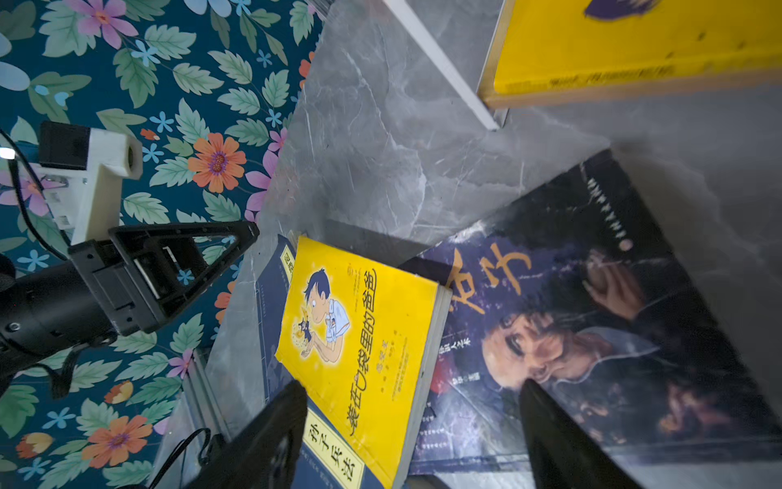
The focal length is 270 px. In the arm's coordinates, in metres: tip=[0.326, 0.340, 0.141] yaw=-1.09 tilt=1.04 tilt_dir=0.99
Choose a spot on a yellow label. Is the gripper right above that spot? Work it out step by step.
Yellow label: pixel (324, 442)
Where the gripper would land: (517, 375)
Offset right in the picture ≈ -0.195 m
Offset up in the picture ≈ -0.062 m
Picture right, in the arm's axes = (cos(yaw), sin(yaw)) = (cos(-1.09), sin(-1.09)) = (0.462, -0.887)
Picture up, in the arm's axes = (-sin(yaw), cos(yaw)) = (0.887, 0.462)
Move = offset right × picture right + offset up × picture up = -0.195 × (0.462, -0.887) + (-0.062) × (0.887, 0.462) = (-0.145, 0.144) m
Target = tip + move = (0.326, 0.340) + (-0.145, 0.144) = (0.181, 0.484) m
Distance to move = √((-0.145)² + 0.144²) = 0.204 m
Lined up (within 0.02 m)? 0.204 ≥ 0.02, so no
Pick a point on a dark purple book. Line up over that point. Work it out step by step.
Dark purple book: pixel (579, 309)
Where the gripper would land: (517, 375)
Offset right in the picture ≈ 0.042 m
Offset up in the picture ≈ 0.033 m
Picture right, in the arm's axes = (cos(yaw), sin(yaw)) = (cos(-1.09), sin(-1.09)) = (0.462, -0.887)
Picture up, in the arm's axes = (-sin(yaw), cos(yaw)) = (0.887, 0.462)
Move = offset right × picture right + offset up × picture up = 0.042 × (0.462, -0.887) + 0.033 × (0.887, 0.462) = (0.049, -0.022) m
Target = tip + move = (0.326, 0.340) + (0.049, -0.022) = (0.375, 0.318) m
Distance to move = √(0.049² + (-0.022)²) = 0.054 m
Lined up before the move (within 0.02 m)? 0.054 ≥ 0.02, so no
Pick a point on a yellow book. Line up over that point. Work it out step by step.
Yellow book: pixel (365, 314)
Where the gripper would land: (517, 375)
Offset right in the picture ≈ -0.121 m
Offset up in the picture ≈ 0.043 m
Picture right, in the arm's axes = (cos(yaw), sin(yaw)) = (cos(-1.09), sin(-1.09)) = (0.462, -0.887)
Picture up, in the arm's axes = (-sin(yaw), cos(yaw)) = (0.887, 0.462)
Move = offset right × picture right + offset up × picture up = -0.121 × (0.462, -0.887) + 0.043 × (0.887, 0.462) = (-0.018, 0.127) m
Target = tip + move = (0.326, 0.340) + (-0.018, 0.127) = (0.308, 0.467) m
Distance to move = √((-0.018)² + 0.127²) = 0.128 m
Lined up before the move (within 0.02 m)? 0.128 ≥ 0.02, so no
